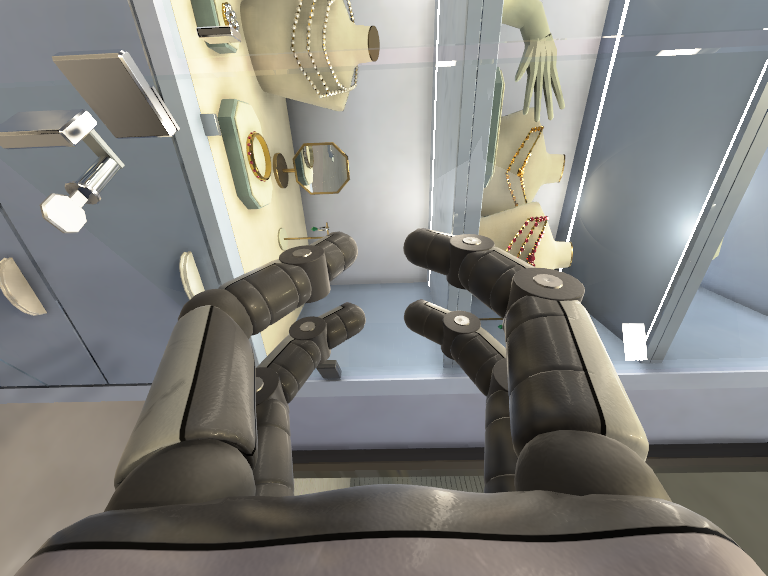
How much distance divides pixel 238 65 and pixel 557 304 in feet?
1.921

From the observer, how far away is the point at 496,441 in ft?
0.268

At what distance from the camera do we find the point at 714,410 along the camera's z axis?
1099mm

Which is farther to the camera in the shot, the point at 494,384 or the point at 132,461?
the point at 494,384

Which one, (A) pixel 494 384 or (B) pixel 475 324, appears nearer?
(A) pixel 494 384

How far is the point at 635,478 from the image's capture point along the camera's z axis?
37mm

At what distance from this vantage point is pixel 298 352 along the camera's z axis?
114 millimetres

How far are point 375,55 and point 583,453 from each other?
0.652 m

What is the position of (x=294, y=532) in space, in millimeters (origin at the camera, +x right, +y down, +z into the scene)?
(-9, 25, 30)

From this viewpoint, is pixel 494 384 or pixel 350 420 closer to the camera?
pixel 494 384

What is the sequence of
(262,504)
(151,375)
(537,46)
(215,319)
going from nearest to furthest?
(262,504), (215,319), (537,46), (151,375)

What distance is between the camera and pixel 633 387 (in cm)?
50.7

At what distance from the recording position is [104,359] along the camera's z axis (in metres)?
0.491

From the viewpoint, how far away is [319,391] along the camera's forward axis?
517 millimetres

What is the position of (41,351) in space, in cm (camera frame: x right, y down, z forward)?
(-57.5, 10.7, 48.4)

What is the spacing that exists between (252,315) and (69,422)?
1134 mm

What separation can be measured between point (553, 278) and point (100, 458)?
129.5 centimetres

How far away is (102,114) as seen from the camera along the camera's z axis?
0.454ft

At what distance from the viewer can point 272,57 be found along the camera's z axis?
488 millimetres

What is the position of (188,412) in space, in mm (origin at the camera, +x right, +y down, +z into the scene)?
(-32, 20, 47)

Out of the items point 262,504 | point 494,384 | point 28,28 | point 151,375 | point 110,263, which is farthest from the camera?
point 151,375

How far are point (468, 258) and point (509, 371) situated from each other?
4.6 cm

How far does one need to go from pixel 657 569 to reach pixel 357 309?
120 mm
